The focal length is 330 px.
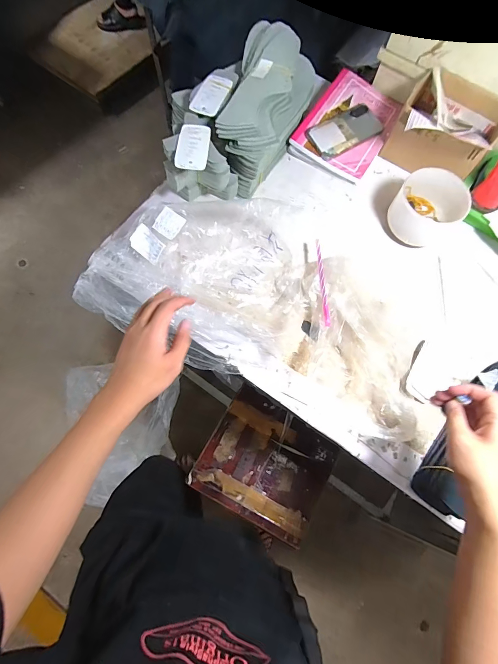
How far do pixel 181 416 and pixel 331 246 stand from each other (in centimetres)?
96.1

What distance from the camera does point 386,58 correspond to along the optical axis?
0.714 m

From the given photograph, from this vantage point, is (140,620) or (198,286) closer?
(140,620)

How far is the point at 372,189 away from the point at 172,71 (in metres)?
1.107

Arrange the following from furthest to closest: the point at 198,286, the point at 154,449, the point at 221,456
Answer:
the point at 154,449, the point at 221,456, the point at 198,286

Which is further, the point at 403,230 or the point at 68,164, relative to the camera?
the point at 68,164

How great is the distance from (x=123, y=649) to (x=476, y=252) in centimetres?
86.1

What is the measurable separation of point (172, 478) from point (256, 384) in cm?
33.3

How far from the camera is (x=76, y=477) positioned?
1.125ft

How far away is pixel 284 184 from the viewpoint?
0.723 m

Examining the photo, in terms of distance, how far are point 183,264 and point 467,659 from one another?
0.625m

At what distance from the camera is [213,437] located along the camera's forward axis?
830mm

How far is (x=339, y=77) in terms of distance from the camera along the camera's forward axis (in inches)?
29.86

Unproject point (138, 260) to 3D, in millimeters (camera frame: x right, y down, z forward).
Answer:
(-205, -132, 616)

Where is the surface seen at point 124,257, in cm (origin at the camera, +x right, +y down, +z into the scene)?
(-22.8, -13.6, 60.9)

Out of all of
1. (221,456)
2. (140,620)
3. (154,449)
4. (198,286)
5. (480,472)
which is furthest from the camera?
(154,449)

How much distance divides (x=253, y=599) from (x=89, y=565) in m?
0.265

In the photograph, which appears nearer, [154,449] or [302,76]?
[302,76]

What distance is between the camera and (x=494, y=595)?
32.2 centimetres

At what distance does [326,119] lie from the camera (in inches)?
28.88

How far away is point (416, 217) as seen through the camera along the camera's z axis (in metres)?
0.645

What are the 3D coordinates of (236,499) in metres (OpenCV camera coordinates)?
(-0.029, 0.391, 0.776)

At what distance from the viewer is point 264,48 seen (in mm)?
631
